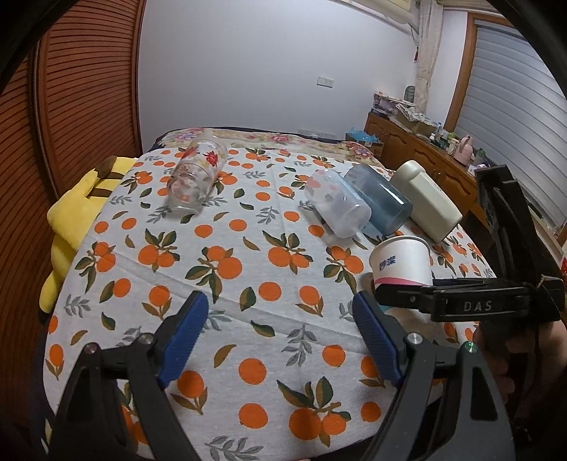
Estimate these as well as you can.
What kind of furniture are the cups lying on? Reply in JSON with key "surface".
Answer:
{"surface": "table"}
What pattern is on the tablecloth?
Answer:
Orange fruit and leaves
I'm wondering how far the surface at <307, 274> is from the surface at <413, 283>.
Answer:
105 mm
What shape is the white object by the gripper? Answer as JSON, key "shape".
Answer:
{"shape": "cylindrical"}
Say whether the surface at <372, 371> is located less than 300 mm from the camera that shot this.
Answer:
Yes
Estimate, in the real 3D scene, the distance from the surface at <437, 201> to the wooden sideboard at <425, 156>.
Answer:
1508 mm
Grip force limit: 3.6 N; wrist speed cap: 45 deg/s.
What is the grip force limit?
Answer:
The grip force limit is 3.6 N.
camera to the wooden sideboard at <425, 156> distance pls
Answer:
1354 mm
